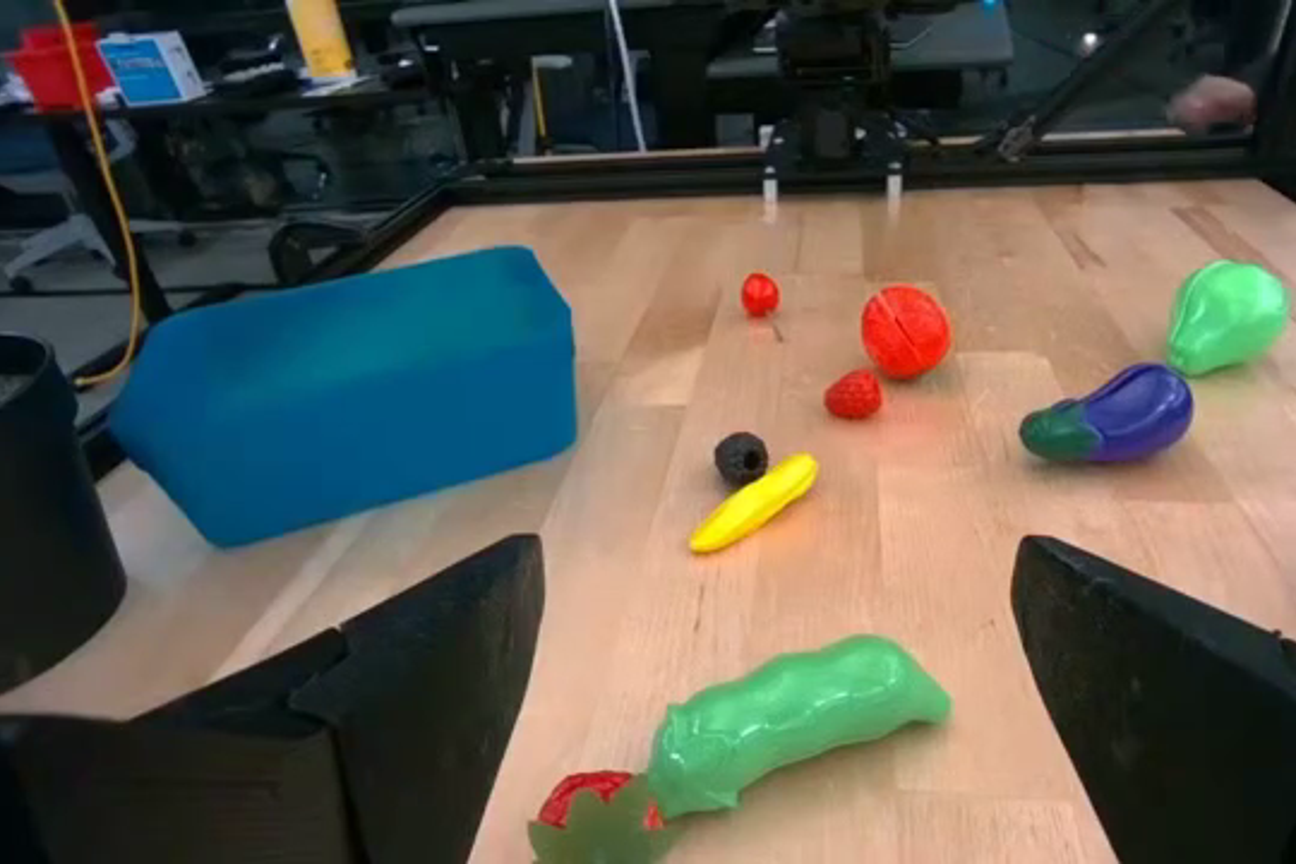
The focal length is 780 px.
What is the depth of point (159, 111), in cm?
185.6
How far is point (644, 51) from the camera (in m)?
0.964
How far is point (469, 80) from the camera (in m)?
1.077
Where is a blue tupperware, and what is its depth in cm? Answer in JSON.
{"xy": [330, 397], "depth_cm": 31.5}
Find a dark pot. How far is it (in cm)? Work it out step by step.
Position in the image: (30, 572)
Opposite edges: (31, 339), (31, 678)
Span in pixels = 678 - 339 = 339 px
Actual span ≈ 12.4 cm
Distance = focal length * actual span / span in pixels = 780 * 12.4 / 339 = 28.5 cm
